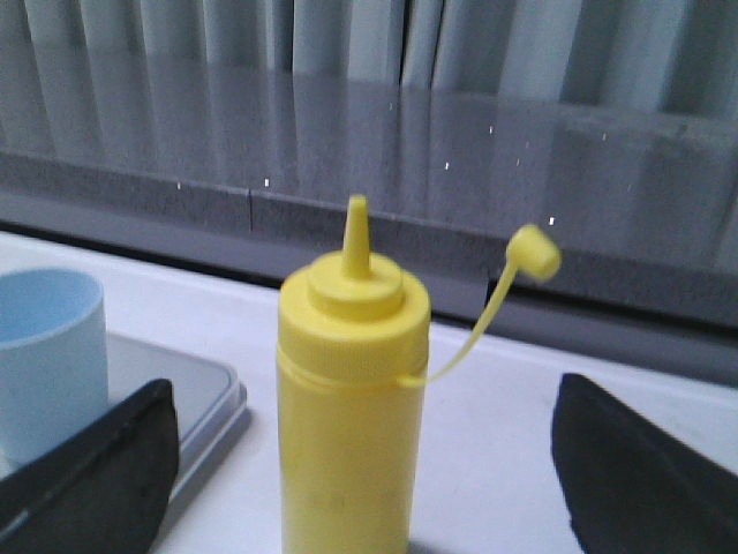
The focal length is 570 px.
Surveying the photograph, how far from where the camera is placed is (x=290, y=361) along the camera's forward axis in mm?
216

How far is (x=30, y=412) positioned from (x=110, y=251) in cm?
36.0

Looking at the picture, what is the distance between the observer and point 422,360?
0.221 metres

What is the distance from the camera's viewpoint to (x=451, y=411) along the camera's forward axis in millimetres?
412

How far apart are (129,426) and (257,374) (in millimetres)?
365

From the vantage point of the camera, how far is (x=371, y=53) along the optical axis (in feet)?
3.426

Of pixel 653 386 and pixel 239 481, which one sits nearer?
pixel 239 481

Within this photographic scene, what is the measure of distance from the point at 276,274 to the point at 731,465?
397 millimetres

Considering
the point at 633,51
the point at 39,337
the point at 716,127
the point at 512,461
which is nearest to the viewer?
the point at 39,337

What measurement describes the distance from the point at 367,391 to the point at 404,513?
82 millimetres

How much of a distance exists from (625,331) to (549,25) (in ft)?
2.220

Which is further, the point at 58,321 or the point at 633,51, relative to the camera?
the point at 633,51

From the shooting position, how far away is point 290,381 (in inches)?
8.59

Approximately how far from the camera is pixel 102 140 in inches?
25.14

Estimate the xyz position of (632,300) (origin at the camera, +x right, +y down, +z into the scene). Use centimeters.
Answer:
(20.6, 2.8, 44.2)

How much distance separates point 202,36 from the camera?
1.174 metres

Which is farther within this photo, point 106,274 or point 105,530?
point 106,274

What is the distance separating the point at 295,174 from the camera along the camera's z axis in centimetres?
56.9

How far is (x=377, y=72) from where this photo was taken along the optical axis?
3.450 ft

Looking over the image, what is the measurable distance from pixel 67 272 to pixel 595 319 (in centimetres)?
39.6

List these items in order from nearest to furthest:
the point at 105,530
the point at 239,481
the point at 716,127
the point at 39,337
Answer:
the point at 105,530 → the point at 39,337 → the point at 239,481 → the point at 716,127

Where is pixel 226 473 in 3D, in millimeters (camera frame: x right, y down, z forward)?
(-85, 128, 348)

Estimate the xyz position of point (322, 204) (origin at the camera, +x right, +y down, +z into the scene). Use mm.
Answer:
(-38, -52, 502)
